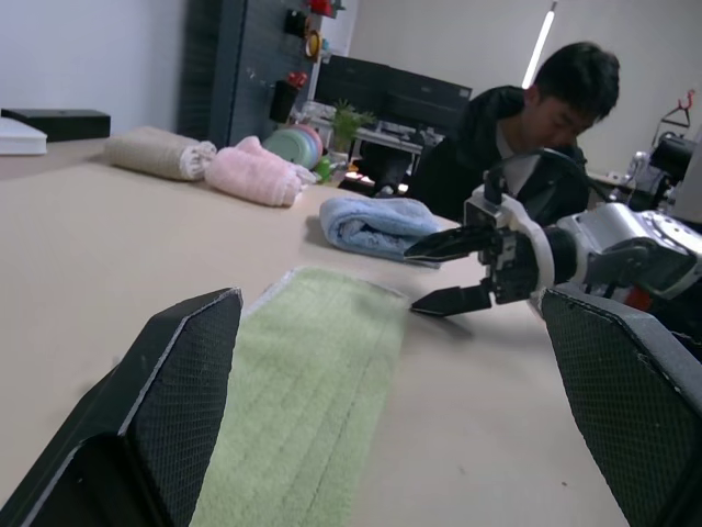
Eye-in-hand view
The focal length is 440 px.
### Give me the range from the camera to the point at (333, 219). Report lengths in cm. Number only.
50.6

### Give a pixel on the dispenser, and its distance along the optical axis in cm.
no dispenser visible

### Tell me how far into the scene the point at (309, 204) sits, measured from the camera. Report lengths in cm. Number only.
66.4

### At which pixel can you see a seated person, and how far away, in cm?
(517, 131), 94.0 cm

